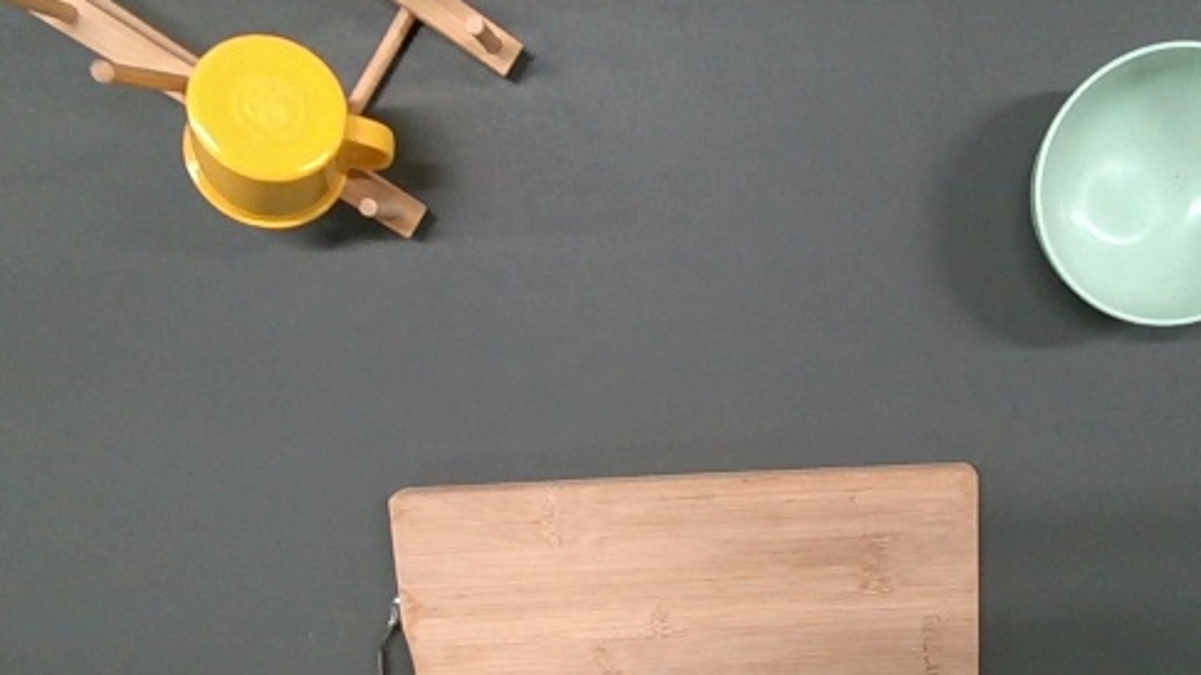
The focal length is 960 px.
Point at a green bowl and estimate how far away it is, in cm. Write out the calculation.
Location: (1177, 166)
Edges: (1173, 43), (1173, 325)
Size in pixels = 325 − 43 = 282 px
Real size ≈ 13.6 cm
Depth = focal length × real size ÷ size in pixels = 960 × 13.6 ÷ 282 = 46.3 cm
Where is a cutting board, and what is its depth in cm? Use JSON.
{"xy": [670, 671], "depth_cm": 55.2}
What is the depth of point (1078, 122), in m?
0.482
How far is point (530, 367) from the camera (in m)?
0.540
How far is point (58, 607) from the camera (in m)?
0.572
